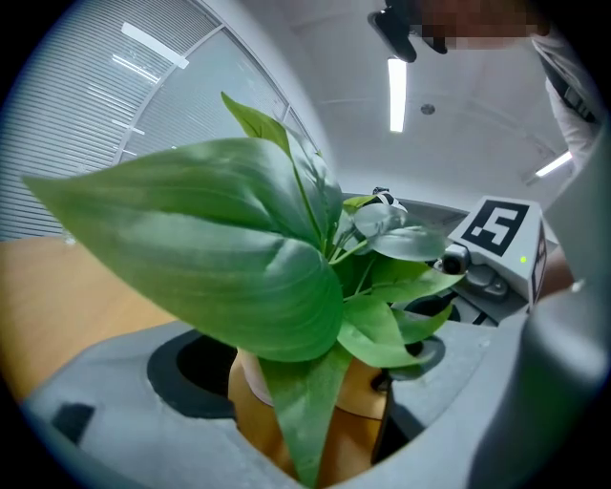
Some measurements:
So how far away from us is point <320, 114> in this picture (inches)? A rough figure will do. Around 81 in.
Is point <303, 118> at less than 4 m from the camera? Yes.
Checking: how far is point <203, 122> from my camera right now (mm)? Around 667 mm.
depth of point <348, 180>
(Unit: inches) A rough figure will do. Around 124 in.
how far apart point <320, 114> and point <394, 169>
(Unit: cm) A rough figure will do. Around 196 cm.
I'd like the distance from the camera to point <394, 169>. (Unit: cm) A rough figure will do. Around 273 cm.
